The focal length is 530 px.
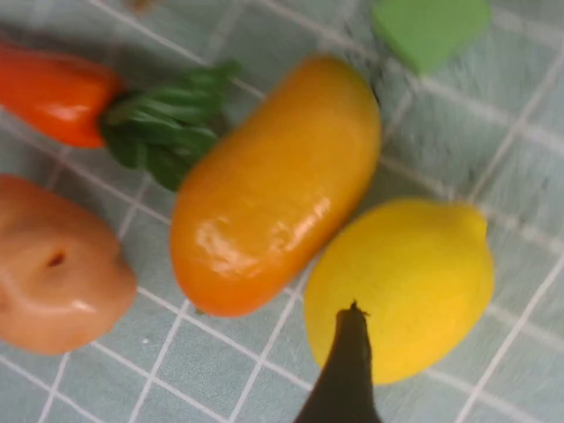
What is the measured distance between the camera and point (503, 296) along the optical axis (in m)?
0.247

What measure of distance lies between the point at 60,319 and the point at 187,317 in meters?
0.065

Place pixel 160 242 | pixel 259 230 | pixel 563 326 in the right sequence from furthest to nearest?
1. pixel 160 242
2. pixel 563 326
3. pixel 259 230

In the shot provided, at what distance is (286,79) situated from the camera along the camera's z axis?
0.779ft

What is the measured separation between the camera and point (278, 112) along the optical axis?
0.738 feet

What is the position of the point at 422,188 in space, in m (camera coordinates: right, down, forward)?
(0.068, -0.011, 0.256)

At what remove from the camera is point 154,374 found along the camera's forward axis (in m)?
0.294

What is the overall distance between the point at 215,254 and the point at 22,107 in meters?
0.130

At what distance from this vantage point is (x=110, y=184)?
296 millimetres

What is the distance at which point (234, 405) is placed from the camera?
283 mm

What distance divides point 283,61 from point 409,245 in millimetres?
122

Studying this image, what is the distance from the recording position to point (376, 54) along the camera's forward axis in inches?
10.31

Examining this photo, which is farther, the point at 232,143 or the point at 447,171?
the point at 447,171

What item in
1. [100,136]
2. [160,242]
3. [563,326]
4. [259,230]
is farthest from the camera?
[160,242]

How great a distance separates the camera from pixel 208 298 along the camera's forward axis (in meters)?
0.228

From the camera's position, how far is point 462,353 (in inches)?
9.95

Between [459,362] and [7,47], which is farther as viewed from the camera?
[7,47]

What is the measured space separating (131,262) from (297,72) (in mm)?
139

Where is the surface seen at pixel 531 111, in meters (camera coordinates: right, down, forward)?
(0.115, -0.046, 0.244)

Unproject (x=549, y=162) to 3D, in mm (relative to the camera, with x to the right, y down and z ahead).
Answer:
(122, -22, 242)

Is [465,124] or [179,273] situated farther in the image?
[465,124]

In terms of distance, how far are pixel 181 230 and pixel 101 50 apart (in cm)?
13.1

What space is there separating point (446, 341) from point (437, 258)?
0.033m
